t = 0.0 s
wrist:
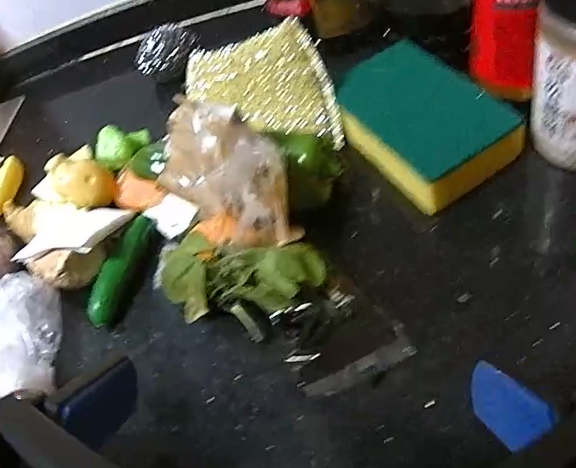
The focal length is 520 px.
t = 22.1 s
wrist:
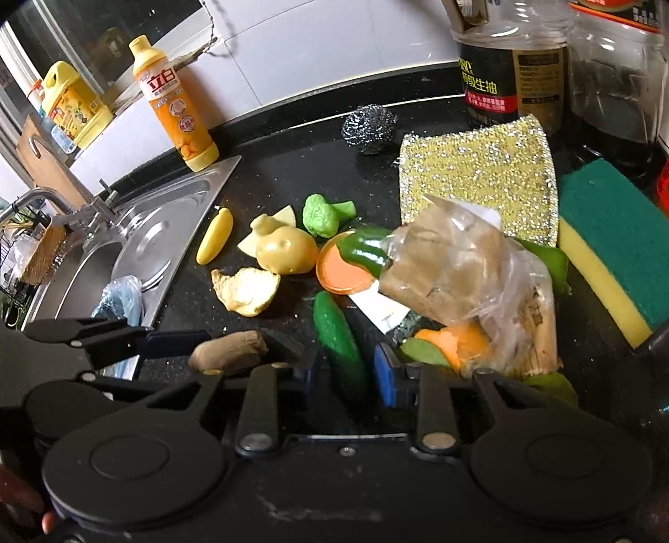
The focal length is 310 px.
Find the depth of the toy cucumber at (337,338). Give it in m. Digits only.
0.170
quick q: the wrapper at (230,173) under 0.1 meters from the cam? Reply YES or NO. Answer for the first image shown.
NO
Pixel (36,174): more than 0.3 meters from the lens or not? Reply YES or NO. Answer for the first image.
YES
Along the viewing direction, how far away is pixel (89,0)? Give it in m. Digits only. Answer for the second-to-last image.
0.492
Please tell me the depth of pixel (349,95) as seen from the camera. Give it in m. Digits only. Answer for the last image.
0.341
